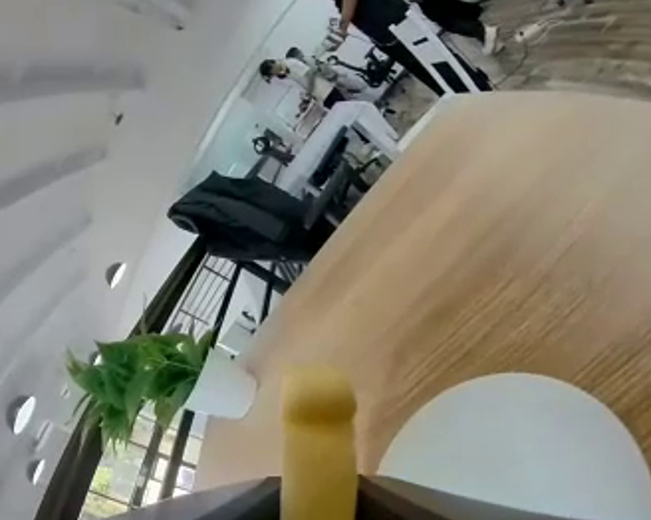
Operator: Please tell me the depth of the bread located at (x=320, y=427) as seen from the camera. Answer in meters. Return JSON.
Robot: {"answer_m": 0.07}
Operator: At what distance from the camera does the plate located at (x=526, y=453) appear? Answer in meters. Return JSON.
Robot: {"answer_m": 0.11}
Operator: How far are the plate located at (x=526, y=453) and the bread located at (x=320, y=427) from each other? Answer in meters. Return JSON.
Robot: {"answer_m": 0.12}
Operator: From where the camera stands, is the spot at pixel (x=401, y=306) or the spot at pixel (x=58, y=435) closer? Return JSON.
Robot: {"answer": "spot at pixel (x=401, y=306)"}
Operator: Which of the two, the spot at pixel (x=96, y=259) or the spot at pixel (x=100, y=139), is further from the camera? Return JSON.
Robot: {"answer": "spot at pixel (x=96, y=259)"}
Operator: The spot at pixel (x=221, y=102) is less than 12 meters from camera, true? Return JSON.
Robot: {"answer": true}
